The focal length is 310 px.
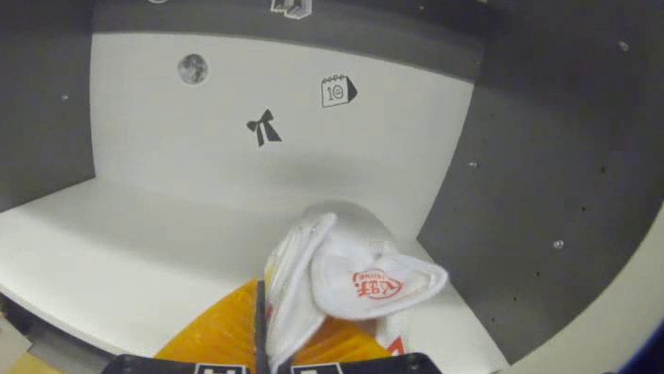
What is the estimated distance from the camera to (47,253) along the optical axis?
16.4cm

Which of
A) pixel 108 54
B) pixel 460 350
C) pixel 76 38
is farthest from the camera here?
pixel 108 54

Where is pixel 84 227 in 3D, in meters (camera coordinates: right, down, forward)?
(-0.244, 0.053, 0.224)

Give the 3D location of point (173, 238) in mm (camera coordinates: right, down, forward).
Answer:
(-156, 62, 267)

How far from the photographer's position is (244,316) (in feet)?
0.360

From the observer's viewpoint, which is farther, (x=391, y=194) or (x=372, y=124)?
(x=391, y=194)

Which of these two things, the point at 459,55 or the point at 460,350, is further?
the point at 459,55

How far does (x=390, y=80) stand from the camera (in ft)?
1.011

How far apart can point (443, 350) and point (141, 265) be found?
0.843ft

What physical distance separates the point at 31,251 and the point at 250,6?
1.174ft

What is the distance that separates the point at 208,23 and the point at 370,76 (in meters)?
0.193

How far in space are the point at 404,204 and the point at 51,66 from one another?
47.6cm

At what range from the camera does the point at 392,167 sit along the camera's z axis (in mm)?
358

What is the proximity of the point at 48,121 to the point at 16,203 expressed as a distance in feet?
0.388

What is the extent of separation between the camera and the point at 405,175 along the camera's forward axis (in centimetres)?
36.4

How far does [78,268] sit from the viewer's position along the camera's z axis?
16.9cm

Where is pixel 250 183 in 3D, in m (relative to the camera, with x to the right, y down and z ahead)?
(-0.100, -0.005, 0.361)

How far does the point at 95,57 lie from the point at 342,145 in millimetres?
347

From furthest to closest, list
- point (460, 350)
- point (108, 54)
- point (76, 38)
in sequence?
point (108, 54)
point (76, 38)
point (460, 350)

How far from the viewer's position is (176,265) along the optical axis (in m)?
0.227

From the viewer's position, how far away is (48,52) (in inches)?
7.11

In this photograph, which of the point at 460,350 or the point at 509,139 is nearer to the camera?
the point at 460,350

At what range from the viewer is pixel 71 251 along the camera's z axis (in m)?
0.183
